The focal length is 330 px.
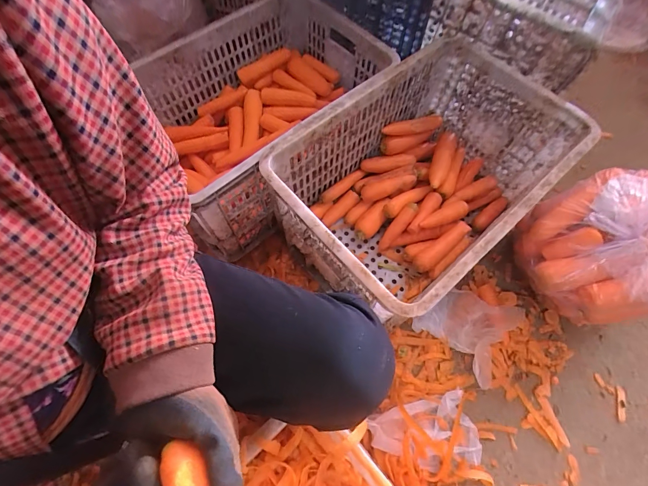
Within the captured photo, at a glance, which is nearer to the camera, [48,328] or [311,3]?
[48,328]

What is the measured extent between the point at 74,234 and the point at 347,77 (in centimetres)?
66.0

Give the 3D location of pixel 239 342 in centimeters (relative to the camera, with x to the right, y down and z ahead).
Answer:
(-7.7, 9.0, 29.6)

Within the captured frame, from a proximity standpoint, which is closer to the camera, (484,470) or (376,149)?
(484,470)

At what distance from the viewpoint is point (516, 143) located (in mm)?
693

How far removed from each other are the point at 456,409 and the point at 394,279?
27.5 centimetres

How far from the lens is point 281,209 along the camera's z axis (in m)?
0.597

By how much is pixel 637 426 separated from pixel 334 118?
2.650ft

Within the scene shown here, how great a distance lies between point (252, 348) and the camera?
0.957ft

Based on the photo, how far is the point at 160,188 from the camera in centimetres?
32.4

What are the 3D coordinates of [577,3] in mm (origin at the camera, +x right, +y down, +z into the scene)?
(460, -436, 592)

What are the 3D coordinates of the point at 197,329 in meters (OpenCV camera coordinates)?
(-0.111, 0.076, 0.286)

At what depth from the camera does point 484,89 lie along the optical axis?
69.4 centimetres

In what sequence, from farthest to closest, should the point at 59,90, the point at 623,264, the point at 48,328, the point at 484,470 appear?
the point at 484,470 > the point at 623,264 > the point at 48,328 > the point at 59,90

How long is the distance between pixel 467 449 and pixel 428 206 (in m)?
0.476

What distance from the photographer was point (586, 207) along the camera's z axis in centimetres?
50.8

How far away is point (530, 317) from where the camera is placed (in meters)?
0.704

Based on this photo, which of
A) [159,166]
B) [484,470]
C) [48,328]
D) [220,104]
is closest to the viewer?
[48,328]

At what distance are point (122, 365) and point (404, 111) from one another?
0.703 meters

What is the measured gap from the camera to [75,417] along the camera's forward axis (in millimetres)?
315

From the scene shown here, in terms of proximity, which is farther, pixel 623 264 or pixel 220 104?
pixel 220 104

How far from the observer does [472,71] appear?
26.83 inches

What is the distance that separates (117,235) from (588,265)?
2.065 ft
